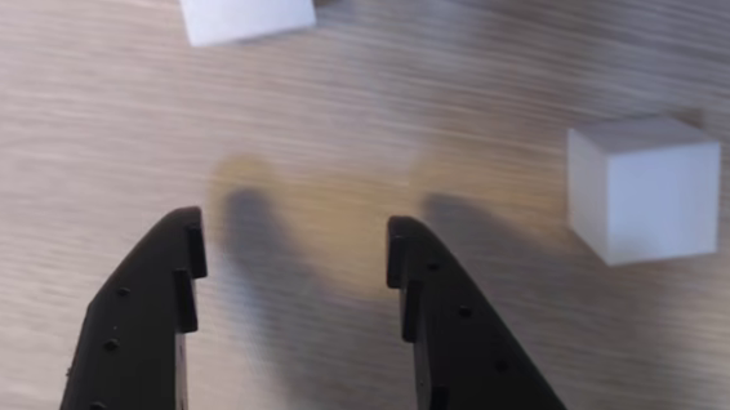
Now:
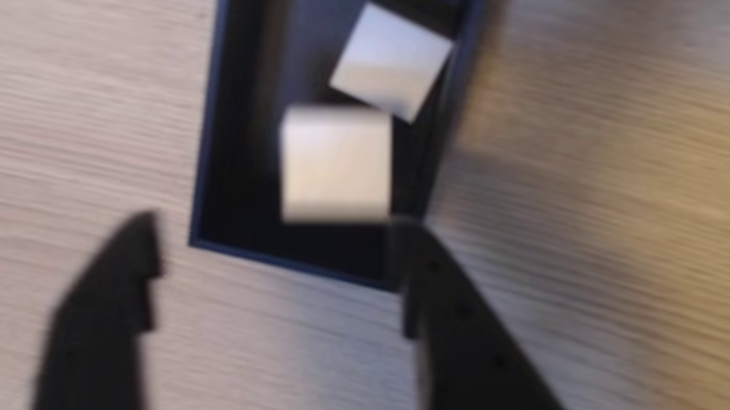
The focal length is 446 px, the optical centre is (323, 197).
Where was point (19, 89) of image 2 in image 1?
out of view
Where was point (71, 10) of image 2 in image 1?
out of view
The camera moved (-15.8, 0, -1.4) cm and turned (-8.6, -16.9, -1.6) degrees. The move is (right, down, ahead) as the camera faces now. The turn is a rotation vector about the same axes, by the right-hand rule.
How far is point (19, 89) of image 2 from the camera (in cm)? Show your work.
Match in image 1: out of view, so can't triangulate
Estimated depth ≈ 18.6 cm
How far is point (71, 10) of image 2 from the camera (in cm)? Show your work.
Match in image 1: out of view, so can't triangulate
Estimated depth ≈ 17.5 cm
